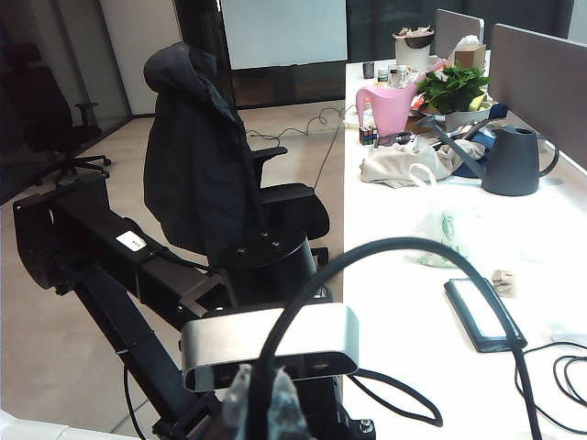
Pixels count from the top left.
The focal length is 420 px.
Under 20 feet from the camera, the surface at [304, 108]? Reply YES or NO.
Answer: YES
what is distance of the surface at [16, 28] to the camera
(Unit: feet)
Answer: 12.3 feet
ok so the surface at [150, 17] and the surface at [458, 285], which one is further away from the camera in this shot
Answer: the surface at [150, 17]
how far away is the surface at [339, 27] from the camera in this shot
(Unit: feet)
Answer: 13.1 feet
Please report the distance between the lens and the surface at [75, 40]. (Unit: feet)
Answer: 14.7 feet
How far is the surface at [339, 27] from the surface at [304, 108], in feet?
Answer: 4.1 feet
